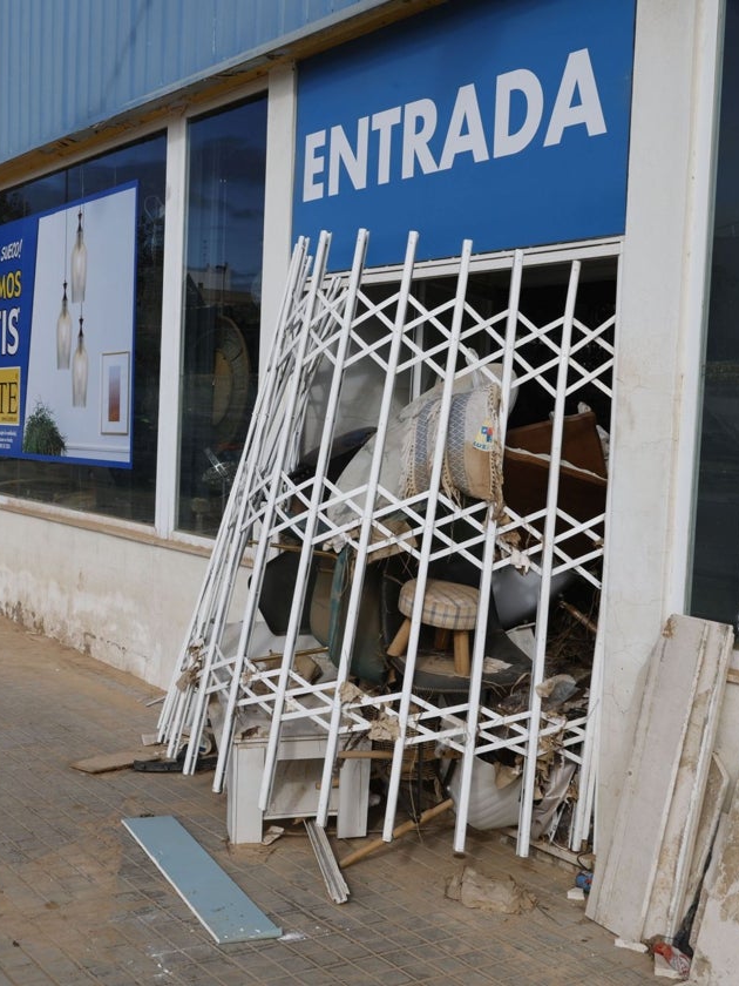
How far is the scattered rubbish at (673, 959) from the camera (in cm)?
372.3
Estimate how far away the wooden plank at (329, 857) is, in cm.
446.5
